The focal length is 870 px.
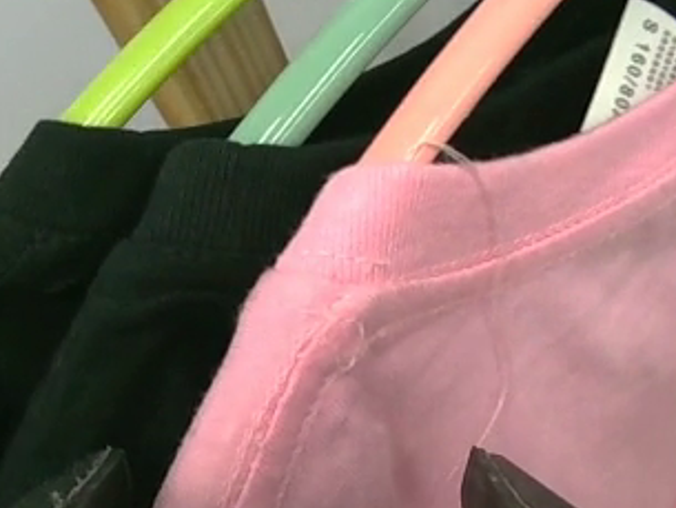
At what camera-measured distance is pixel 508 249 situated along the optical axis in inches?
5.53

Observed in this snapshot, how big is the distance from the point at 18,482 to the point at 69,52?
0.44 m

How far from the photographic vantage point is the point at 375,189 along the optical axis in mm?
120

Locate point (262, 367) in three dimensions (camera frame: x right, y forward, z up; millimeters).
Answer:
(-10, 114, -15)

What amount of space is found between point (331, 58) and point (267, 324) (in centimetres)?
4.8

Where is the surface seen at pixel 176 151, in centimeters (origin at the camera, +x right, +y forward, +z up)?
(-2.5, 13.5, 1.5)

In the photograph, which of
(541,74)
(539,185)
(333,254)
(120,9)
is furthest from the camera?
(120,9)

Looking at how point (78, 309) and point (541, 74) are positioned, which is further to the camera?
point (541, 74)

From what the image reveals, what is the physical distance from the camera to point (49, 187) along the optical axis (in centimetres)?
13.9

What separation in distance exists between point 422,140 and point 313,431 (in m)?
0.04

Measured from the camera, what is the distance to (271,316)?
11.7 cm

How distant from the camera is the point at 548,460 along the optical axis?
17.6cm

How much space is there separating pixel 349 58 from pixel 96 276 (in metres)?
0.05

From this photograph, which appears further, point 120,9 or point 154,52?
point 120,9

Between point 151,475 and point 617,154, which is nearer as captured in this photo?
point 151,475

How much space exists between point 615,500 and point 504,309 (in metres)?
0.09

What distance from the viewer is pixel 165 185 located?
13.3 cm

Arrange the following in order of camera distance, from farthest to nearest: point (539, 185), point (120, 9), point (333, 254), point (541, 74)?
point (120, 9)
point (541, 74)
point (539, 185)
point (333, 254)

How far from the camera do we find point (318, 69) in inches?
5.58

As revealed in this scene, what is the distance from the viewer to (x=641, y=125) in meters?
0.16

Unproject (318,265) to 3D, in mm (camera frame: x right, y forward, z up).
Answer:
(-3, 119, -2)

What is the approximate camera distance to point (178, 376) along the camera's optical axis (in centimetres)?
13.2

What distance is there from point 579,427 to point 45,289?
4.33 inches
